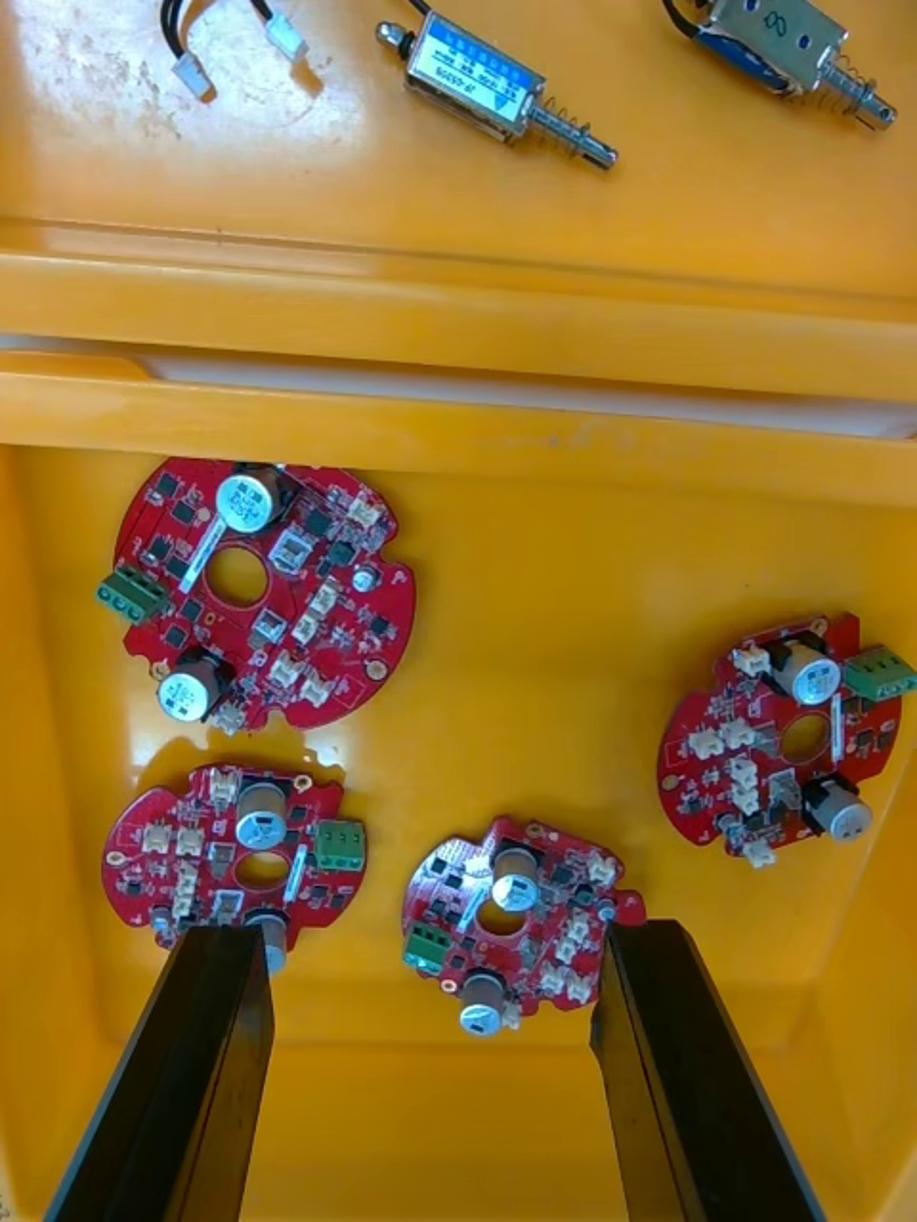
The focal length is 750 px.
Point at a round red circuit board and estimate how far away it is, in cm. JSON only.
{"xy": [170, 863], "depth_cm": 26.1}
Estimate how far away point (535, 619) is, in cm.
24.0
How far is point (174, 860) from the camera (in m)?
0.26
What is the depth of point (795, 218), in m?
0.20
